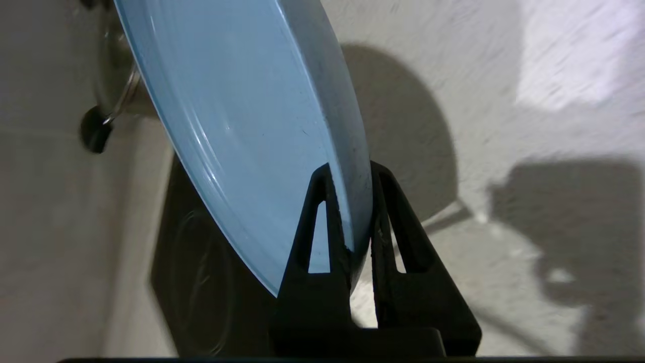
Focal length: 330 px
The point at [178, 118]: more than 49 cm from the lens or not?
no

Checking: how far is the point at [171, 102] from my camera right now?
23.9 cm

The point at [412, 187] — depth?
22.6 cm

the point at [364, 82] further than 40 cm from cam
no

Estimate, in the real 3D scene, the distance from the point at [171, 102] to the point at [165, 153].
36.3 cm

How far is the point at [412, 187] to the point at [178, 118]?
17.6 cm

